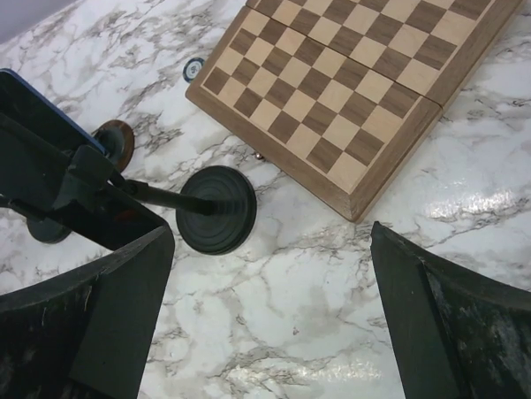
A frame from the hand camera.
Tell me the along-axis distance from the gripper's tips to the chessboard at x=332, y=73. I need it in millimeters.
265 millimeters ahead.
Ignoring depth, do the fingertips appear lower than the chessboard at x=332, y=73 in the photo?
Yes.
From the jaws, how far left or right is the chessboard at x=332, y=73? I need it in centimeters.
6.1 centimeters to the right, roughly.
